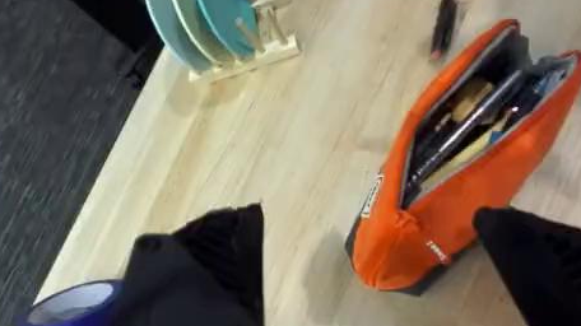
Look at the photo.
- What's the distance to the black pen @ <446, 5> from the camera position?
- 45.2 centimeters.
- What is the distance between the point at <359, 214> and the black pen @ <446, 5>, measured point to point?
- 21.4 centimeters.
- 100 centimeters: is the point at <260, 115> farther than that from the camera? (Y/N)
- N.
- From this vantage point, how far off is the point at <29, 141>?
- 177.9 centimeters.
